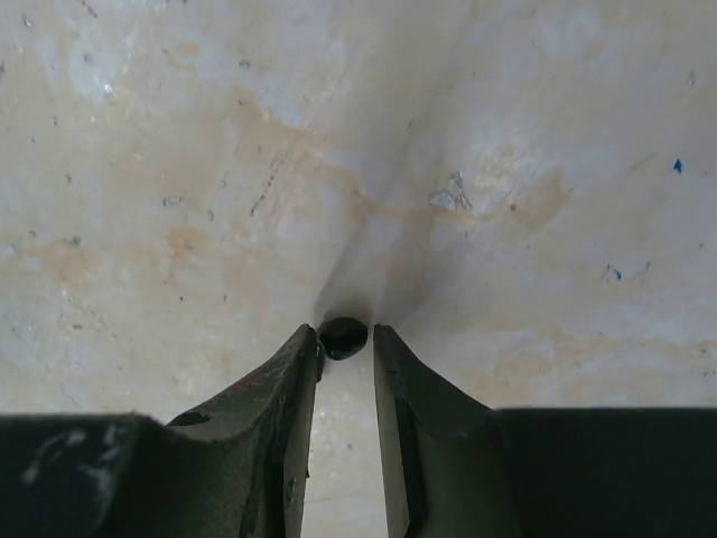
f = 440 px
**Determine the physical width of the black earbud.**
0.7 inches

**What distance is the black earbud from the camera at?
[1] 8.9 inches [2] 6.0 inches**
2

